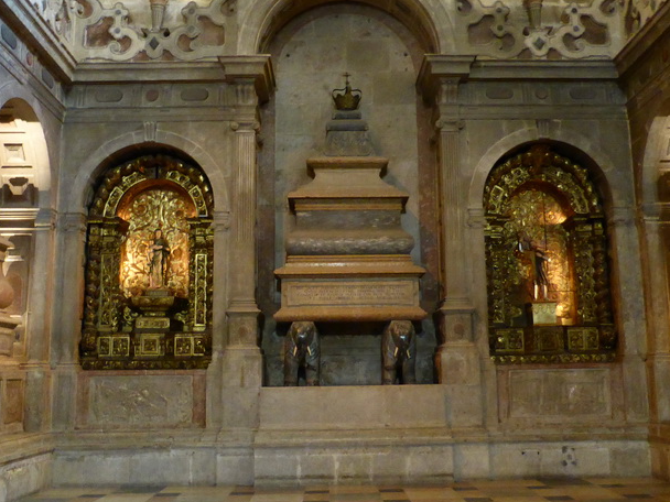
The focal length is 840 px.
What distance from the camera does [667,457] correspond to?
8.45m

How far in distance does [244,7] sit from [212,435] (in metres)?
4.75

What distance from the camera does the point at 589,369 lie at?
30.6ft

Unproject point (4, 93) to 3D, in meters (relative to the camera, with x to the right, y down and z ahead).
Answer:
(-3.05, -1.46, 7.78)

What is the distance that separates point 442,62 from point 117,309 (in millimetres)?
4667

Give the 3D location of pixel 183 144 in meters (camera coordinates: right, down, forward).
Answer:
(-1.71, -1.21, 9.54)

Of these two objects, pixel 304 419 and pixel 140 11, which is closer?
pixel 304 419

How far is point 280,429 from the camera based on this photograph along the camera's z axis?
344 inches

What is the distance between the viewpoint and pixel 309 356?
354 inches

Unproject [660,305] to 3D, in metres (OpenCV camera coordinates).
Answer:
(3.48, 0.58, 9.02)

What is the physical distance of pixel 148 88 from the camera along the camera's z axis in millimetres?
9651

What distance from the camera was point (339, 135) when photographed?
32.5ft

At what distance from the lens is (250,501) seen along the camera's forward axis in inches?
297

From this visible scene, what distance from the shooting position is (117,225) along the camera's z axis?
9.84 m

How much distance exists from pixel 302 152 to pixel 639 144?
4.01 m

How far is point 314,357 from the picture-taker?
9.02m

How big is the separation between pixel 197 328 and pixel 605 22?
588 cm

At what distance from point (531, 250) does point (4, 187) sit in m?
5.95

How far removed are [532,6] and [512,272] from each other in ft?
10.4
